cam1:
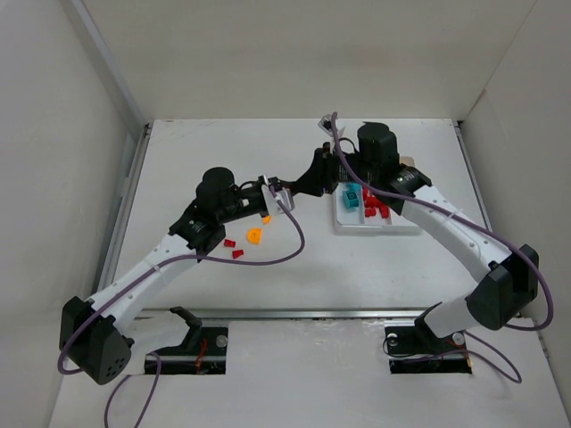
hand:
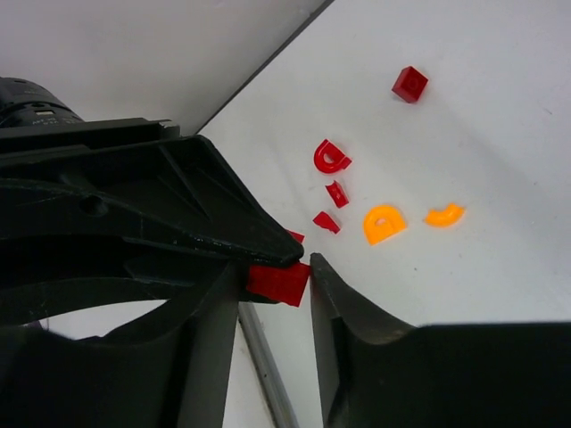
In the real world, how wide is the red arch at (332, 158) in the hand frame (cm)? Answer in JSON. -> {"answer_cm": 4.6}
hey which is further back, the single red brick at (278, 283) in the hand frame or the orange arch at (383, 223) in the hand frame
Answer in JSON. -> {"answer": "orange arch"}
